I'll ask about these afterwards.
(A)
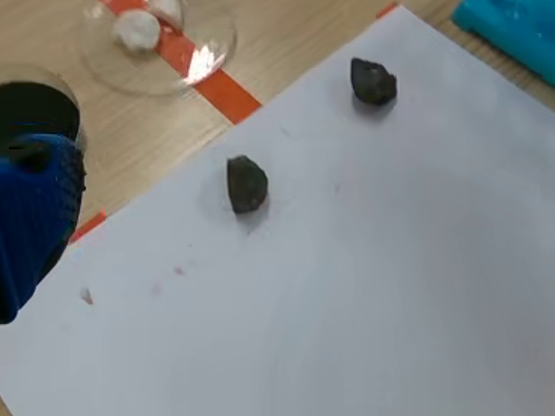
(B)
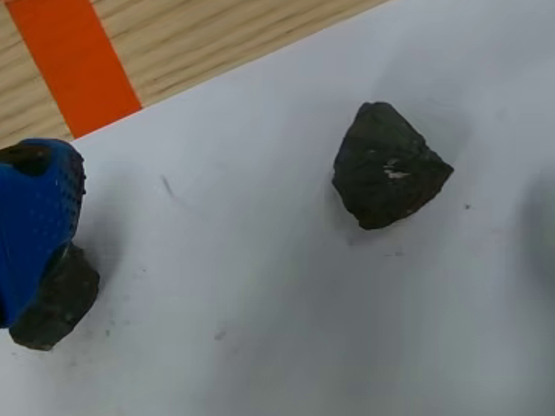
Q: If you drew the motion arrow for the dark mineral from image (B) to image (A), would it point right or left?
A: Left.
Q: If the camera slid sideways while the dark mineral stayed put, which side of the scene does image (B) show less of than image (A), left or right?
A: Right.
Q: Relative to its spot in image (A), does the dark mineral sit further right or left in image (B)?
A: Right.
